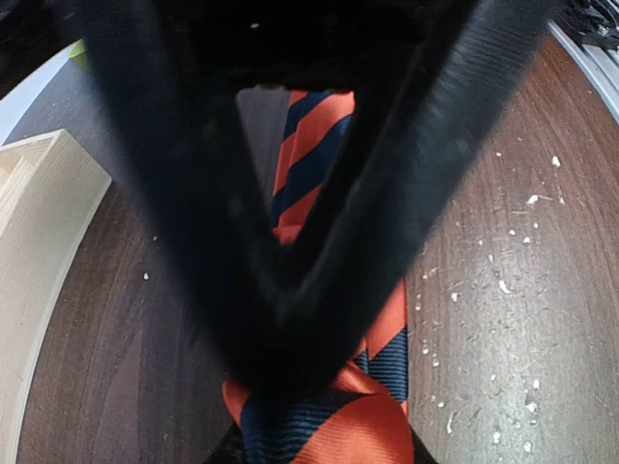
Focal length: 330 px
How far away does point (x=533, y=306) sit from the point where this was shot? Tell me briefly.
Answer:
Estimated at 11 cm.
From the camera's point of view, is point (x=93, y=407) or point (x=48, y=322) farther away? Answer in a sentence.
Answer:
Point (x=48, y=322) is further.
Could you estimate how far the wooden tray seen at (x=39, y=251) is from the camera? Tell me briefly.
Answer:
About 14 cm.
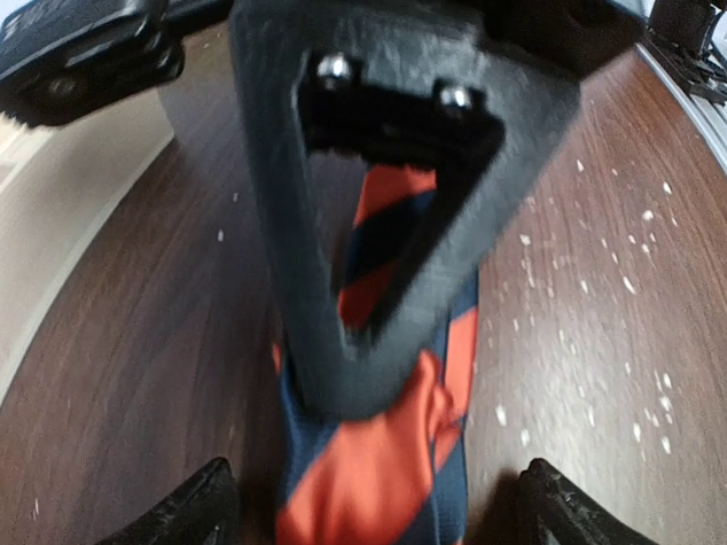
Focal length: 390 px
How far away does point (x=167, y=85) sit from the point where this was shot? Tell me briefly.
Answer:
Estimated at 24 cm.
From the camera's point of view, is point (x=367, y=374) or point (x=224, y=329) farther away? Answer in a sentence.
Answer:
Point (x=224, y=329) is further.
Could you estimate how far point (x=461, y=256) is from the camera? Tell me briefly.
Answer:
About 7 cm.
